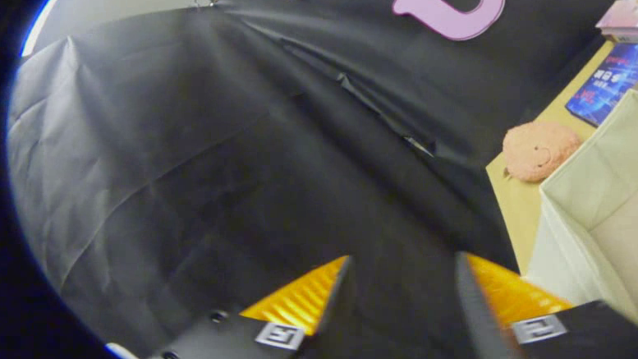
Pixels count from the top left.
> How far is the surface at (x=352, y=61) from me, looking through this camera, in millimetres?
759 millimetres
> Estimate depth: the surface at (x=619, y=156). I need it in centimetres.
17.2 centimetres
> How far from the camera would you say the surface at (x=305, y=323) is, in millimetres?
86 millimetres
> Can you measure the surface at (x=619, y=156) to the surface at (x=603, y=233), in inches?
5.7 inches
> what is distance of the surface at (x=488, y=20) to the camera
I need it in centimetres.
53.0 centimetres
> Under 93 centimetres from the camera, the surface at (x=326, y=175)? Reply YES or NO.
YES
